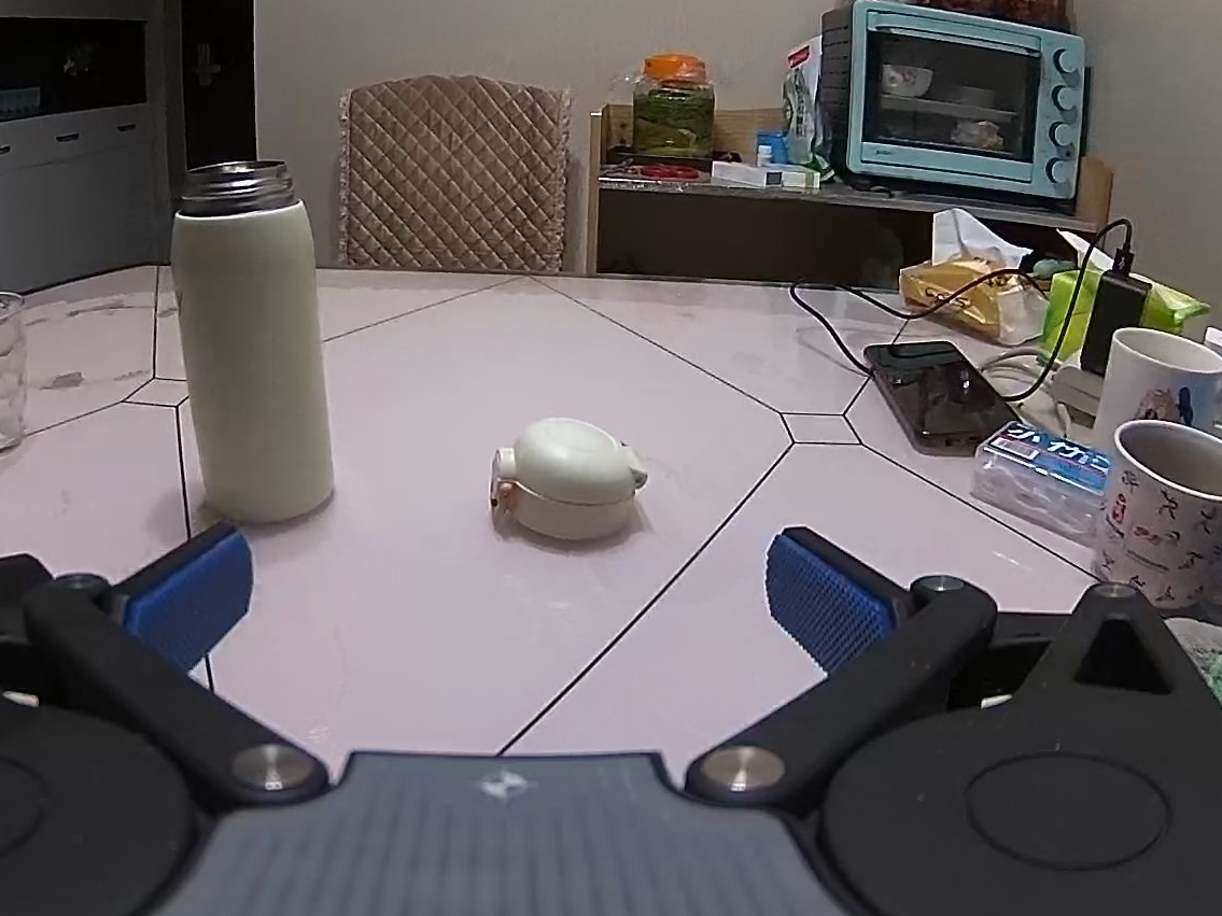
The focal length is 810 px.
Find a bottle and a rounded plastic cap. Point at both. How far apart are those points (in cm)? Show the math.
Bottle: at (254, 348), depth ≈ 34.1 cm
Rounded plastic cap: at (566, 477), depth ≈ 35.2 cm
Gap in the image plane ≈ 14.8 cm
Depth gap = 35.2 − 34.1 = 1.1 cm
Straight-line distance = √(gap in the image plane² + depth gap²) = √(14.8² + 1.1²) = 14.8 cm
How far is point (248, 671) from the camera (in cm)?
27.4
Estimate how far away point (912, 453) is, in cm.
44.3
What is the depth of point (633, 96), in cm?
140.0
